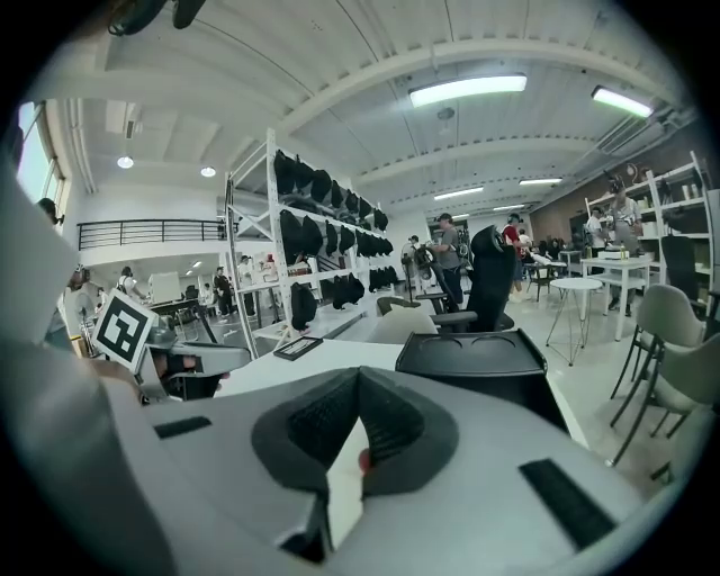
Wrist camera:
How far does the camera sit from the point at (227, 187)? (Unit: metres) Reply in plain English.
The distance between the lens and the point at (227, 187) is 1.02 metres.
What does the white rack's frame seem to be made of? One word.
Metal
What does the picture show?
A fisheye view over a grey gripper with black pads shows a busy, bright workshop with a rack of black items, tables, chairs and people in the background.
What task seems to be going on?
A gripper is being held over a white table, but the exact task isn't clear.
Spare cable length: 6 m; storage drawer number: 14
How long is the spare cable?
6 m
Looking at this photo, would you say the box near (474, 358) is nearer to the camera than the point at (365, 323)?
Yes
